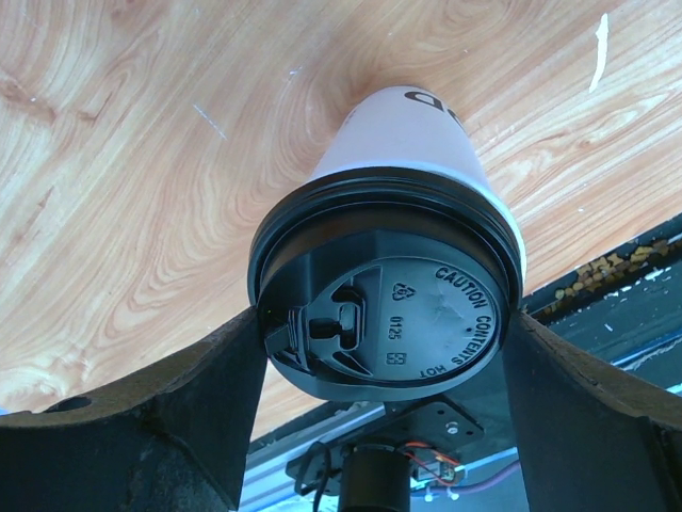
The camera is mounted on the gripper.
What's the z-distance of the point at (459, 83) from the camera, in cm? I'd say 22.0 cm.
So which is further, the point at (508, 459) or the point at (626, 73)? The farther one is the point at (508, 459).
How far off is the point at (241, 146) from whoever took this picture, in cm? Somewhere near 25.8 cm.
